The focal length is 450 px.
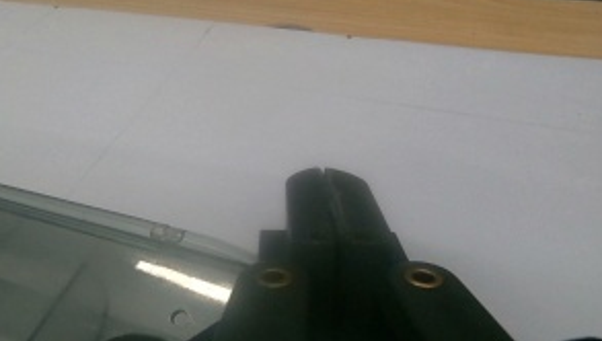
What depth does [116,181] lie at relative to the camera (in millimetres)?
181

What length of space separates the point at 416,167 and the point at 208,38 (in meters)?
0.143

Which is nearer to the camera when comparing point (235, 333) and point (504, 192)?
point (235, 333)

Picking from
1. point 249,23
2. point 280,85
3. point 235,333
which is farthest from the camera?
point 249,23

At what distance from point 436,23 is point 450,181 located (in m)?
0.140

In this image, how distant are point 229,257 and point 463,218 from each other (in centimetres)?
8.2

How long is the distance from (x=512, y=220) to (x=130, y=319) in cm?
13.1

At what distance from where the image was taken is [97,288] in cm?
14.7

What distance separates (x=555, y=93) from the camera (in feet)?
0.649

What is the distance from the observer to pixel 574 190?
162 mm

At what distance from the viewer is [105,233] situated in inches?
6.40

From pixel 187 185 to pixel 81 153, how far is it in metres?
0.057

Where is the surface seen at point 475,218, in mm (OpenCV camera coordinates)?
(60, 17, 156)

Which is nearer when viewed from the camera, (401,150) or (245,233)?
(245,233)

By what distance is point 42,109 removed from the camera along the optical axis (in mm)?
219

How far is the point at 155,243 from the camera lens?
0.518 feet

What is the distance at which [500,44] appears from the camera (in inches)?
9.90

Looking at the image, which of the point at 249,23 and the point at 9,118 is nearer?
the point at 9,118

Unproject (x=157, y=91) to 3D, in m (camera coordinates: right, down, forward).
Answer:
(-0.072, -0.039, 0.222)

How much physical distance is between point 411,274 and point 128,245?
117mm

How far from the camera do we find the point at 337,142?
187 millimetres

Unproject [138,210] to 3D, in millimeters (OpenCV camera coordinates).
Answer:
(-62, 15, 169)

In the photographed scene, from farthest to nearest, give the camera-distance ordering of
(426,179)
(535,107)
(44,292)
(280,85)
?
(280,85) → (535,107) → (426,179) → (44,292)
